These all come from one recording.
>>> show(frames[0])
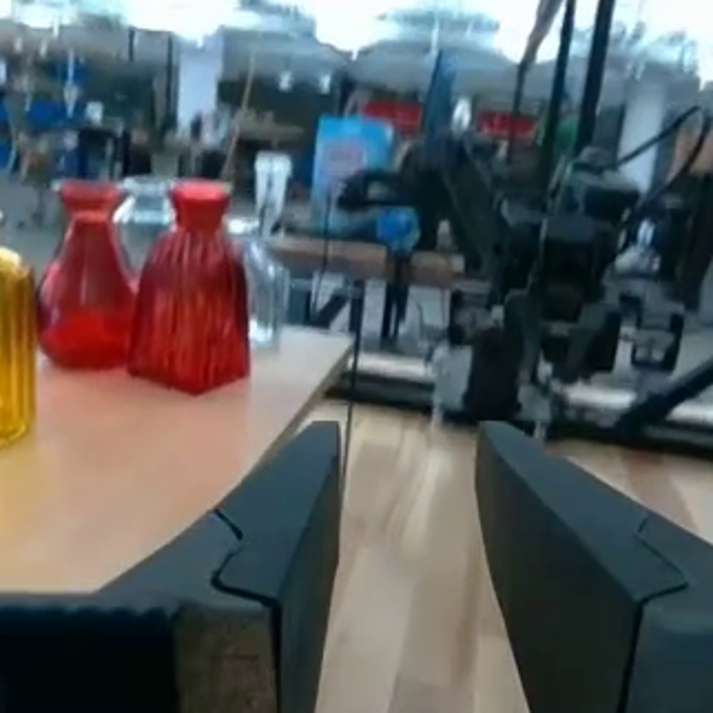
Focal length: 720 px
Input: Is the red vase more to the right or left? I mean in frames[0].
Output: Left.
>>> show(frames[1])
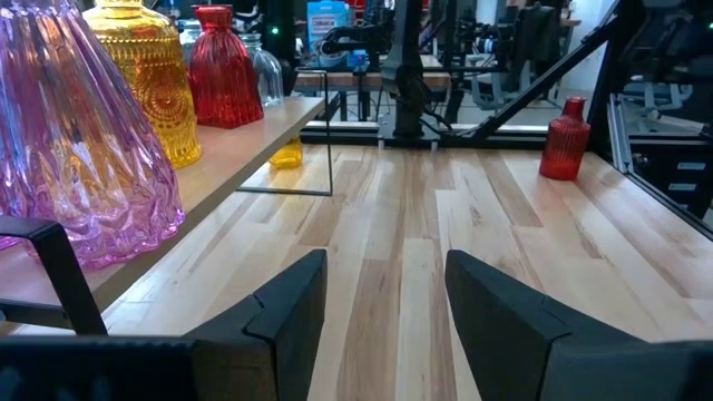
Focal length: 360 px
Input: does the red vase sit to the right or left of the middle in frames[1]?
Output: Right.
